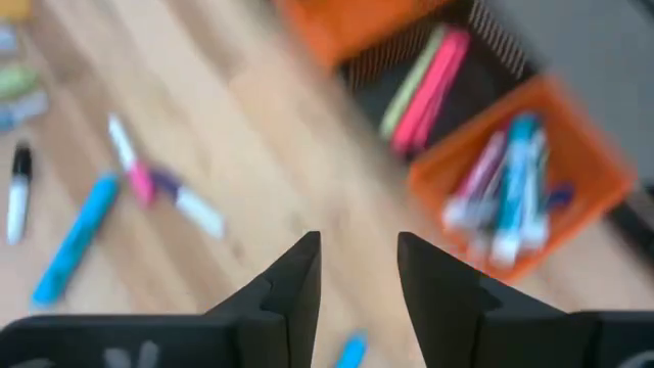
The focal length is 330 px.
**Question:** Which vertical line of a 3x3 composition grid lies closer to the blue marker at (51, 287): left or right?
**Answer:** left

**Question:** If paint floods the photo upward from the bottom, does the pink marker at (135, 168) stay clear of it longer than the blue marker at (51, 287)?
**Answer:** yes

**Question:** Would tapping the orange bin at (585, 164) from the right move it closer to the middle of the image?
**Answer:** yes

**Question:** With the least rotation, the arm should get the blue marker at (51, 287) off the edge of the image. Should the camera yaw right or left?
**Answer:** right

